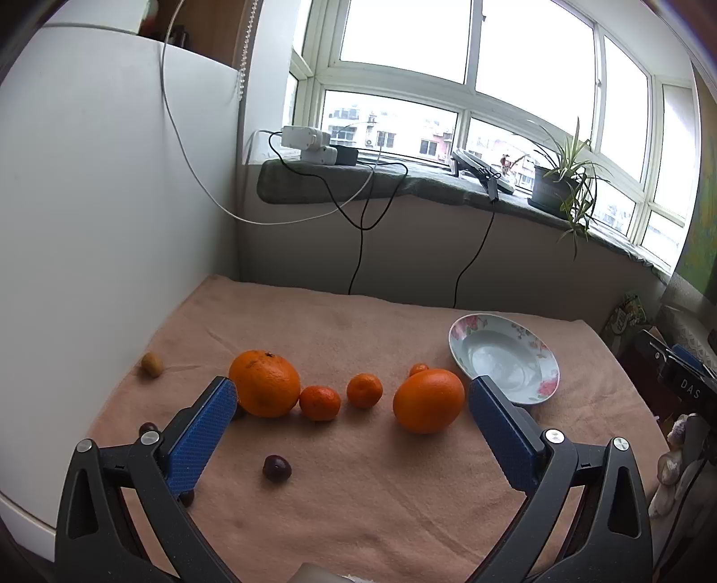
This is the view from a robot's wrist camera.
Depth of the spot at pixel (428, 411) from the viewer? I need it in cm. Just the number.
23.2
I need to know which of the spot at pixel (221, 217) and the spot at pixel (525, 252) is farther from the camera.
spot at pixel (525, 252)
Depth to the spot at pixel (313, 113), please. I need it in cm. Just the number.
104.0
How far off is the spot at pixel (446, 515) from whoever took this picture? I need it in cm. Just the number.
17.7
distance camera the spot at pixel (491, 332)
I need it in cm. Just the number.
39.6
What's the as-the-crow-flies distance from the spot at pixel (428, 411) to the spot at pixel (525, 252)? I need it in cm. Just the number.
52.5
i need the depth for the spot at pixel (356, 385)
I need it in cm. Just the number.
27.6
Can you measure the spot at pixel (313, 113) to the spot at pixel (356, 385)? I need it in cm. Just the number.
121.6
